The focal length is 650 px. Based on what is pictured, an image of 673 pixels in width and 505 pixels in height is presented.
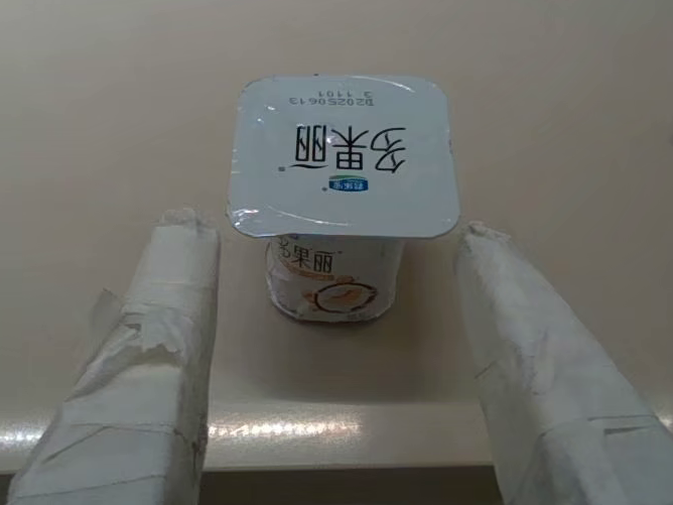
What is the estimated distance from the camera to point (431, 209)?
182mm

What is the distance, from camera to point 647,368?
226mm

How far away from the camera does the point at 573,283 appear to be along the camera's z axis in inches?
9.64

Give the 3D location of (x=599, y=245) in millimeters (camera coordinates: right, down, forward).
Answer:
(98, -2, 255)

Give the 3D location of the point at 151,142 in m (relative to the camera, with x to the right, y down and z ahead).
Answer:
(-0.080, -0.047, 0.279)

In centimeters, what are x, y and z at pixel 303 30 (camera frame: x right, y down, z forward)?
(-1.7, -10.8, 32.6)

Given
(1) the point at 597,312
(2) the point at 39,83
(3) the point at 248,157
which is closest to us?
(3) the point at 248,157

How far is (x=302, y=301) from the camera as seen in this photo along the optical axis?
21.5 centimetres

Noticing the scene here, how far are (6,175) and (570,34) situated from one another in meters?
0.27

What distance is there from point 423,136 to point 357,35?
0.15m

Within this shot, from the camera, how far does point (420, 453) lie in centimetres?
20.5

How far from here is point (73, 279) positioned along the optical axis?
0.775 ft

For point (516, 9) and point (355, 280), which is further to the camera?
point (516, 9)

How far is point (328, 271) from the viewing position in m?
0.20

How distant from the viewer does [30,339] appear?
221 mm

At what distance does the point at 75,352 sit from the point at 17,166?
0.10 meters

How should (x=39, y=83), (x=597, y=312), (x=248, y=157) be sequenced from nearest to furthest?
(x=248, y=157) → (x=597, y=312) → (x=39, y=83)

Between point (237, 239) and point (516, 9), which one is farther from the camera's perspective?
point (516, 9)

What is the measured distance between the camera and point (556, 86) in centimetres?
30.8

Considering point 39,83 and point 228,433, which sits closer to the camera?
point 228,433

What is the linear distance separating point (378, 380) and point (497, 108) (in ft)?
0.47

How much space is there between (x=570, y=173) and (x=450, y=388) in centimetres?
11.2

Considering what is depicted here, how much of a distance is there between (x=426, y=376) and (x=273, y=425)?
0.05 metres
